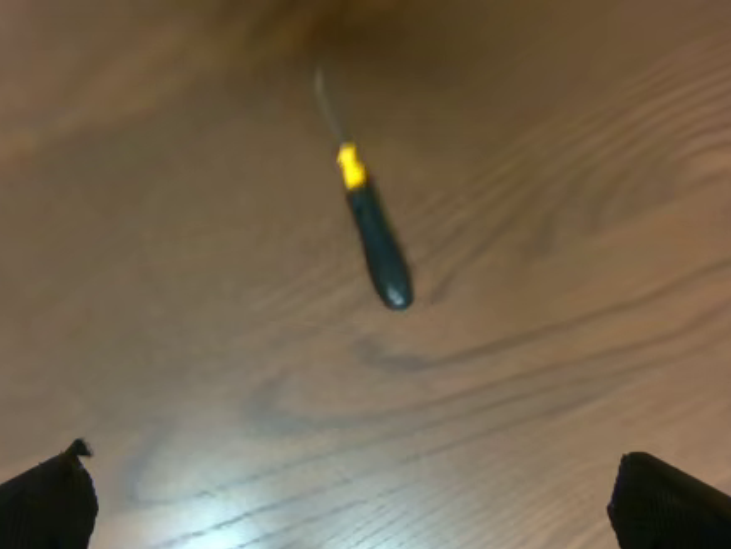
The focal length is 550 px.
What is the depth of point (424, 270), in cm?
33.5
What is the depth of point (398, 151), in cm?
33.4
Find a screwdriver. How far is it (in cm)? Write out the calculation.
Location: (388, 268)
Edge pixels: (322, 70), (401, 308)
Span in pixels = sqrt((401 - 322)**2 + (308 - 70)**2) = 251 px
Real span ~ 15.3 cm
Distance = focal length * real span / span in pixels = 550 * 15.3 / 251 = 33.5 cm
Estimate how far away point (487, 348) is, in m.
0.338
